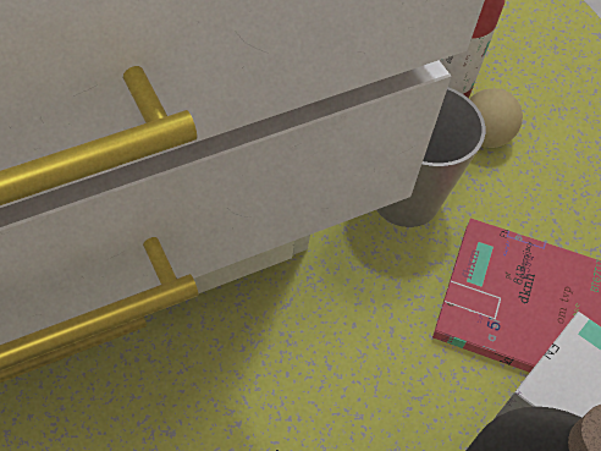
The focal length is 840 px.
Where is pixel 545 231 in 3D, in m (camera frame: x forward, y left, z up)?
(0.802, -0.225, -0.006)

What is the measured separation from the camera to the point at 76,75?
28.8cm

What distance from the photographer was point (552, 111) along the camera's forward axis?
0.885 metres

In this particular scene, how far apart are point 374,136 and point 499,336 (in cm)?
35.6

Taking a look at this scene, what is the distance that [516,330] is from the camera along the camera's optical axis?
2.385 ft

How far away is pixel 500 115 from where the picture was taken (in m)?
0.807

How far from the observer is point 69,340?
1.207ft

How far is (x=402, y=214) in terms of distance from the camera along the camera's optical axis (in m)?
0.772

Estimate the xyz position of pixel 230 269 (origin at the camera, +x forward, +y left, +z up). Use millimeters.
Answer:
(706, 59, -37)

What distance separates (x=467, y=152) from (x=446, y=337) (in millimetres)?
161

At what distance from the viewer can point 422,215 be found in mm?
773

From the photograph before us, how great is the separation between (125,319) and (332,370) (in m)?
0.354

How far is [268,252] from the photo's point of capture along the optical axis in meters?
0.713

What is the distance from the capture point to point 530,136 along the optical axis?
0.865 meters

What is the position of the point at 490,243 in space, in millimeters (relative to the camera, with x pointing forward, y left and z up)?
(774, -170, -17)
